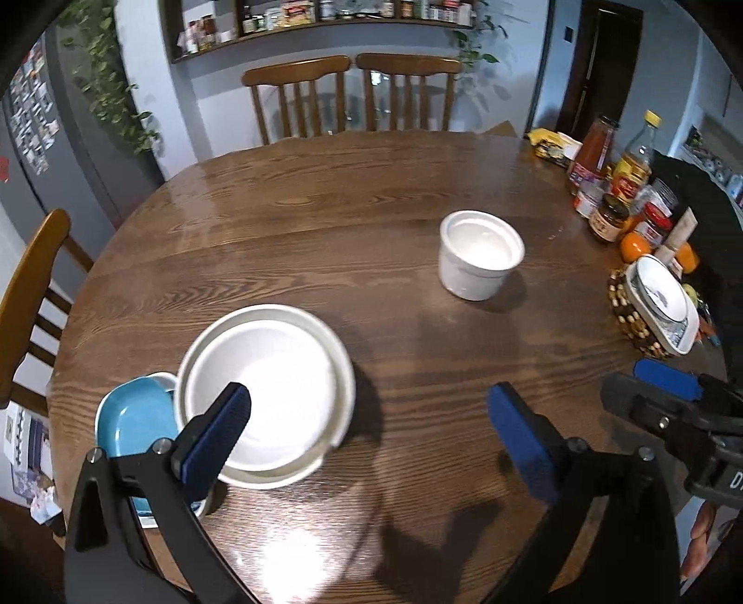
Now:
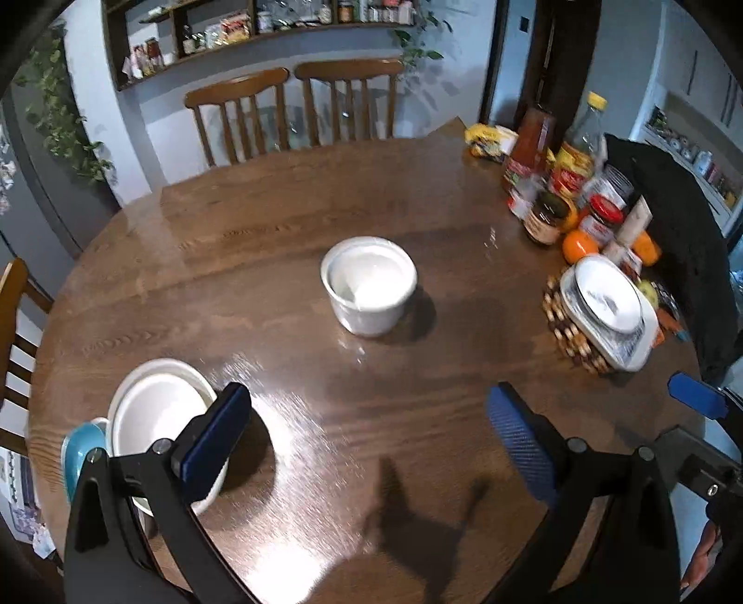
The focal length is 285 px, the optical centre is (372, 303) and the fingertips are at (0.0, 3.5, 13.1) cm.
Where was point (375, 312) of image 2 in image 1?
[490, 274]
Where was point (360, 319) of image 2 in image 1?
[471, 281]
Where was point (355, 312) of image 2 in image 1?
[470, 272]
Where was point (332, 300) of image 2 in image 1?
[444, 262]
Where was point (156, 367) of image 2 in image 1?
[249, 314]
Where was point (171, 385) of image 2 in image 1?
[268, 334]
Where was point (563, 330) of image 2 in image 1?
[626, 316]
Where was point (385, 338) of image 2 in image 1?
[483, 304]
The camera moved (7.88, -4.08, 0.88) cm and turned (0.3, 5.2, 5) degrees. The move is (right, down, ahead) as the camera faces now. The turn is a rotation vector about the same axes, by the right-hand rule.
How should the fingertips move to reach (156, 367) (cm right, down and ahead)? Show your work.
In image 1: (249, 314)
Lens distortion: too large to triangulate
Depth by eye ≈ 19.6 cm
Right of the camera ≈ -19.3 cm
Down from the camera ≈ 5.7 cm
Offset = (right, down, depth) - fingertips = (-19.3, 5.7, 19.6) - (0.0, 3.5, 13.1) = (-19.3, 2.2, 6.5) cm
Between the fingers? no
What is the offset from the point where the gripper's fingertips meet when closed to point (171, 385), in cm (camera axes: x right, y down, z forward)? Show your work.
In image 1: (268, 334)
Lens distortion: too large to triangulate
Depth by eye ≈ 19.4 cm
Right of the camera ≈ -17.5 cm
Down from the camera ≈ 7.1 cm
Offset = (right, down, depth) - fingertips = (-17.5, 7.1, 19.4) - (0.0, 3.5, 13.1) = (-17.5, 3.6, 6.3) cm
Between the fingers? no
